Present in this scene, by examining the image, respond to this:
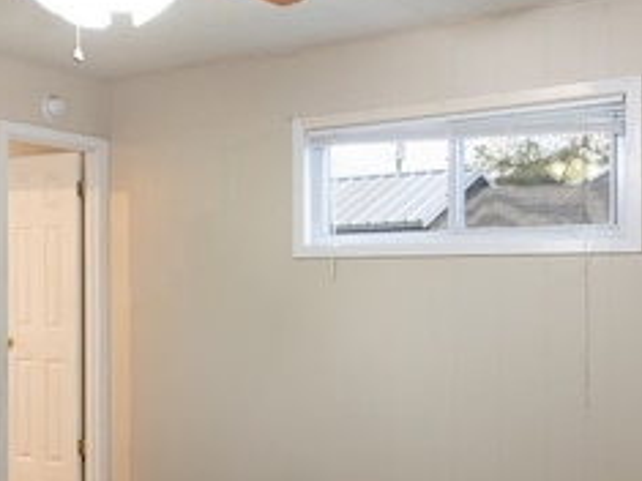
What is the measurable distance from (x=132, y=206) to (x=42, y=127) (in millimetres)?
642

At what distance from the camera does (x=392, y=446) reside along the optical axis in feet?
12.6

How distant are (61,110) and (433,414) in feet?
8.25

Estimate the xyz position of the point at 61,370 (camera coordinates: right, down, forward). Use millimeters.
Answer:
(-1515, 762, 4869)

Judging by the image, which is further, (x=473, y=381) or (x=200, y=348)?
(x=200, y=348)

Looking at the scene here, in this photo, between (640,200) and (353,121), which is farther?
(353,121)

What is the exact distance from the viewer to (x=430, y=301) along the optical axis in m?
3.76

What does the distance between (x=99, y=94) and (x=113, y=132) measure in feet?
0.74

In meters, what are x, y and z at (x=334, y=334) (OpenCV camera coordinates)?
(0.06, 0.45, 4.03)

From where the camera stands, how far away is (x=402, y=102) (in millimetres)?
3878

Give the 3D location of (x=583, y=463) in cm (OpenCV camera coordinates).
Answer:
(104, 89, 338)

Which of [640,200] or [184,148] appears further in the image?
[184,148]

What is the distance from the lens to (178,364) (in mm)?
4528

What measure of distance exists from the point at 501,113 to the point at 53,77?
2369 mm

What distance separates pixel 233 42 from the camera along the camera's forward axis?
4047 mm

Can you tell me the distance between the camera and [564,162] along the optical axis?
3.56 meters

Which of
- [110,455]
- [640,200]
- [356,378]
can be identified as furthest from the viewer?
[110,455]

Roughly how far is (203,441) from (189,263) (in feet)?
3.09

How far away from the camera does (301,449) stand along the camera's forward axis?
410 cm

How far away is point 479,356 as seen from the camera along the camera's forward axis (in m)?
3.63

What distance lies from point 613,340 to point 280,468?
174 cm

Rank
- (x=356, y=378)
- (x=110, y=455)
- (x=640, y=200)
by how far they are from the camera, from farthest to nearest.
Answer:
(x=110, y=455) → (x=356, y=378) → (x=640, y=200)

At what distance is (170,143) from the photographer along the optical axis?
461cm
